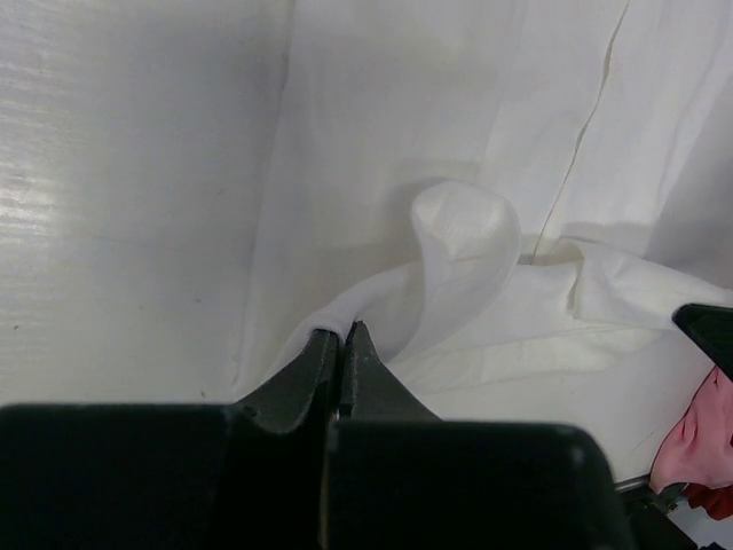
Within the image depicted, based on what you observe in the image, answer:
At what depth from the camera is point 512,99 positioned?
20.8cm

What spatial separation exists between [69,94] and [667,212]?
0.343 metres

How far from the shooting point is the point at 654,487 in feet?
1.683

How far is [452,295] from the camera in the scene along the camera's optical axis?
22.4 centimetres

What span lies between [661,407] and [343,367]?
464 millimetres

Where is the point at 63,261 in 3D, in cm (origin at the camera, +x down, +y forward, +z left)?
(-0.6, 16.2, 11.0)

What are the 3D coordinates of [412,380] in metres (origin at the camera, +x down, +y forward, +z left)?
(0.060, 0.263, -0.028)

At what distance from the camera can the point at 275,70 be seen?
0.163 m

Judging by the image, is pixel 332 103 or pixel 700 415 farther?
pixel 700 415

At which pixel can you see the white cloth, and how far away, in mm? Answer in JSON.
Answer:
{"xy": [458, 245], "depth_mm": 217}

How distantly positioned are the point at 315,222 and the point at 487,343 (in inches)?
5.41

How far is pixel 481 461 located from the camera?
0.103ft

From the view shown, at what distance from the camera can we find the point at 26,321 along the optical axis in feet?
0.542

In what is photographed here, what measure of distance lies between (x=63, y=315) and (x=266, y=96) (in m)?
0.113

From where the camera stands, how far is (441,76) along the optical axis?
0.620 ft

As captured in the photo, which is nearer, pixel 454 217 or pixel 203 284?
pixel 203 284

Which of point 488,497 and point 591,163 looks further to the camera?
point 591,163

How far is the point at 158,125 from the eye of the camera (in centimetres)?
15.5
